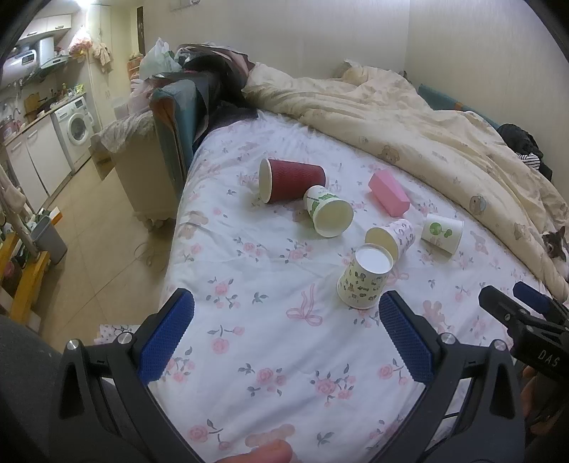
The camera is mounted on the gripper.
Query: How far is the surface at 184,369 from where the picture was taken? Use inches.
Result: 7.3 inches
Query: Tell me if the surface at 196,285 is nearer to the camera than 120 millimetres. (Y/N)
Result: N
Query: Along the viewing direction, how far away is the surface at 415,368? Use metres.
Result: 0.063 metres
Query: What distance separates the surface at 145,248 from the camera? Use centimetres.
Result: 90.8 centimetres
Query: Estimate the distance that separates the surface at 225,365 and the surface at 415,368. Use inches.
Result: 8.1 inches
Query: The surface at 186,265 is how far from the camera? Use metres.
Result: 0.295 metres
